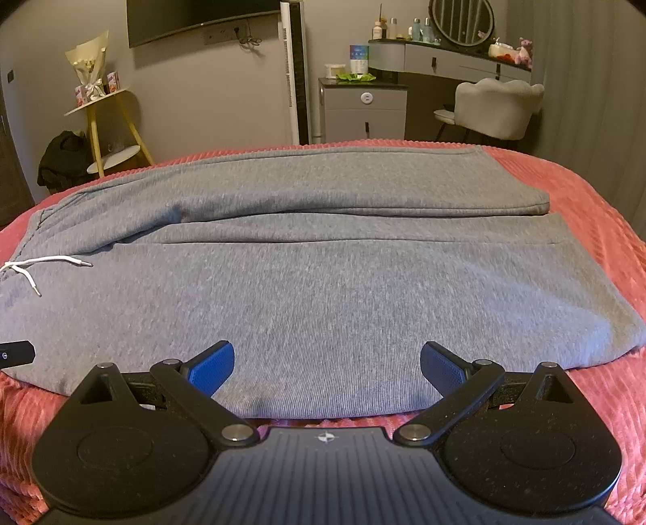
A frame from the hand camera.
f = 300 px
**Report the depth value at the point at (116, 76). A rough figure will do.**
111 centimeters

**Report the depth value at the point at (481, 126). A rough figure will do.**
117 centimeters

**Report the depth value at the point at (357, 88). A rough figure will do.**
125 centimeters

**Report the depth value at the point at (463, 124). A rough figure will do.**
123 centimeters

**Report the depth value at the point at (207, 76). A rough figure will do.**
146 centimeters

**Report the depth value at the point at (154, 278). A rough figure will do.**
28 centimeters

